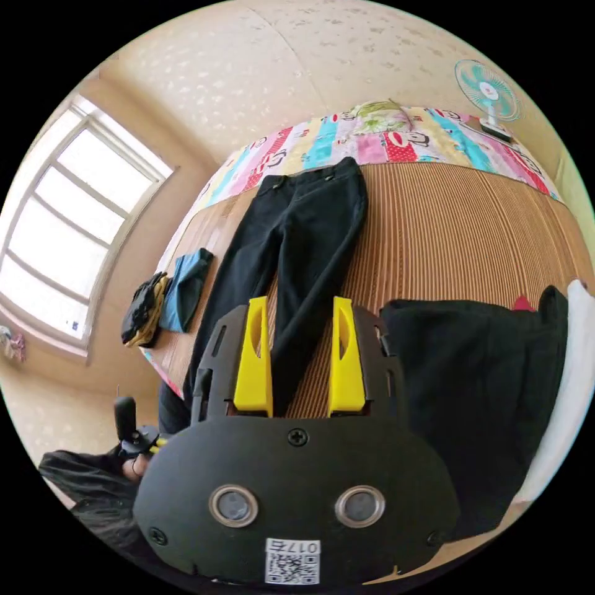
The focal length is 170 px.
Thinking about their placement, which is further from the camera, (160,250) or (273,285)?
(160,250)

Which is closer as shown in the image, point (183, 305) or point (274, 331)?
point (274, 331)

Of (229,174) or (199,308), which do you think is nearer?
(199,308)

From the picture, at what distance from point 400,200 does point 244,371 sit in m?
0.453

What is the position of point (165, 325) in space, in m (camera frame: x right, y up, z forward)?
(-0.499, -0.084, 0.545)

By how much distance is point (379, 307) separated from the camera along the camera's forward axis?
27.1 centimetres

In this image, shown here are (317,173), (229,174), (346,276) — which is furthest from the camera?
(229,174)

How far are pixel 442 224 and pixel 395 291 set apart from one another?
0.637 feet

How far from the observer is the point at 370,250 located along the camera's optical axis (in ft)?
1.028

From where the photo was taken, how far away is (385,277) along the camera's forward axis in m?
0.284

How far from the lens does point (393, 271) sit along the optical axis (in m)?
0.280

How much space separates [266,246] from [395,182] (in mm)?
378

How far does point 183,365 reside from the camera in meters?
0.438

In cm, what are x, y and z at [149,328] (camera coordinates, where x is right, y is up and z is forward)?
(-56.8, -10.0, 52.3)

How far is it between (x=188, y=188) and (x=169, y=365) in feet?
5.078

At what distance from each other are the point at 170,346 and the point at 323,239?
597mm

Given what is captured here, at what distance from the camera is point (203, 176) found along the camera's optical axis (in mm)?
1281

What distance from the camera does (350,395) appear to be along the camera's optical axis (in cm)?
6.1

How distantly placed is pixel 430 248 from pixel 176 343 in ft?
2.421

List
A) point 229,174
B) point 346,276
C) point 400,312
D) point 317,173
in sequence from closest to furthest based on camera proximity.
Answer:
1. point 400,312
2. point 346,276
3. point 317,173
4. point 229,174

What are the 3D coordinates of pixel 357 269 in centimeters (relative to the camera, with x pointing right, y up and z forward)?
(11.7, 6.2, 31.1)

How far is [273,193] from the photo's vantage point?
476 mm

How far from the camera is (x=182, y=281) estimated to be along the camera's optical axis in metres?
0.457
